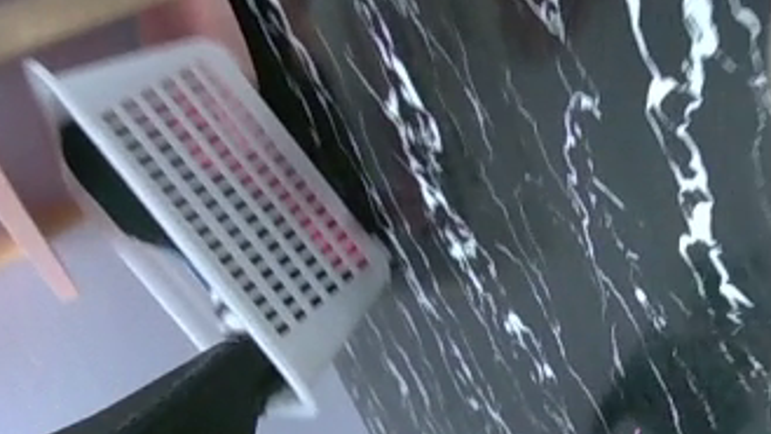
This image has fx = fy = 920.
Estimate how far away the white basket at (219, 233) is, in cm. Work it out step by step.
Real span ≈ 21.7 cm
Edge pixels: (100, 61), (333, 355)
Span in the image = √((333 − 100)² + (355 − 61)²) = 375 px
Distance = focal length × real span / span in the image = 920 × 21.7 / 375 = 53.2 cm
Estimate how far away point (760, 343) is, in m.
0.30
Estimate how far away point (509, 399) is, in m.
0.55
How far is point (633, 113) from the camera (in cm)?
30.1
